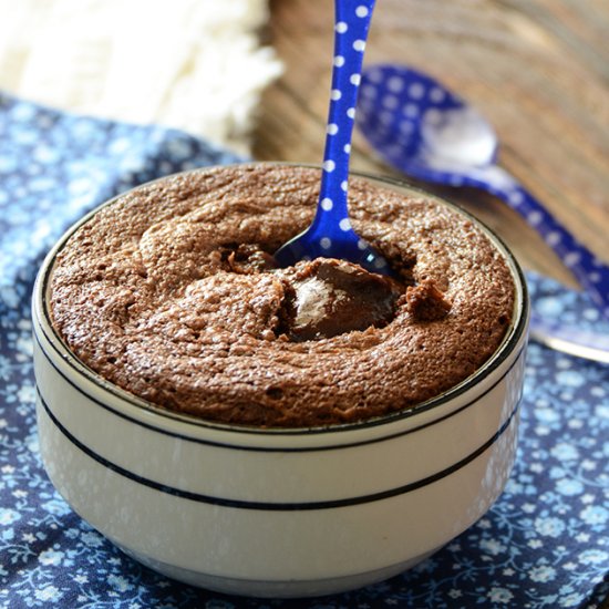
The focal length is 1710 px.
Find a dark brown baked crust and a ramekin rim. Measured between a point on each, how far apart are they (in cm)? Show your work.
Dark brown baked crust: at (233, 318), depth ≈ 37.5 cm
Ramekin rim: at (288, 431), depth ≈ 34.2 cm
Offset across the image ≈ 2.5 cm
Depth offset = 37.5 − 34.2 = 3.3 cm
Distance = √(offset across the image² + depth offset²) = √(2.5² + 3.3²) = 4.1 cm
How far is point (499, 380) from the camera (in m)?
0.365
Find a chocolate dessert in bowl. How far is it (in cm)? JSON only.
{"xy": [276, 379], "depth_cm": 35.5}
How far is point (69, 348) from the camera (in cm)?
36.5
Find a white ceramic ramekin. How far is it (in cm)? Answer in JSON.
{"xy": [276, 474], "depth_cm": 34.3}
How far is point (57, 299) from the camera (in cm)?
37.9
